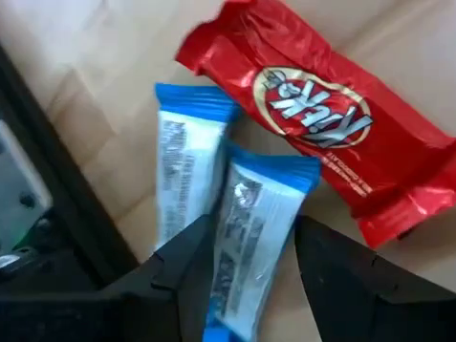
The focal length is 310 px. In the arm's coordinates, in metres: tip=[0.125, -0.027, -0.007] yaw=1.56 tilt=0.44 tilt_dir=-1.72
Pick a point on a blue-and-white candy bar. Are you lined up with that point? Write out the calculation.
Blue-and-white candy bar: pixel (255, 215)
Where the gripper would land: (256, 228)
Error right in the picture ≈ 0.002 m
Error up in the picture ≈ 0.008 m
Picture right, in the arm's axes = (cos(yaw), sin(yaw)) = (cos(1.56), sin(1.56)) = (0.011, 1.000)
Picture up, in the arm's axes = (-sin(yaw), cos(yaw)) = (-1.000, 0.011)
Move = error right × picture right + error up × picture up = 0.002 × (0.011, 1.000) + 0.008 × (-1.000, 0.011) = (-0.008, 0.002) m
Target = tip + move = (0.125, -0.027) + (-0.008, 0.002) = (0.117, -0.025) m
Length of the move = √((-0.008)² + 0.002²) = 0.008 m
Lined up (within 0.02 m)? 0.008 < 0.02, so yes
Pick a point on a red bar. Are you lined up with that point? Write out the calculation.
Red bar: pixel (325, 105)
Where the gripper would land: (256, 228)
Error right in the picture ≈ 0.021 m
Error up in the picture ≈ 0.043 m
Picture right, in the arm's axes = (cos(yaw), sin(yaw)) = (cos(1.56), sin(1.56)) = (0.011, 1.000)
Picture up, in the arm's axes = (-sin(yaw), cos(yaw)) = (-1.000, 0.011)
Move = error right × picture right + error up × picture up = 0.021 × (0.011, 1.000) + 0.043 × (-1.000, 0.011) = (-0.043, 0.021) m
Target = tip + move = (0.125, -0.027) + (-0.043, 0.021) = (0.082, -0.006) m
Length of the move = √((-0.043)² + 0.021²) = 0.048 m
Lined up (within 0.02 m)? 0.048 ≥ 0.02, so no
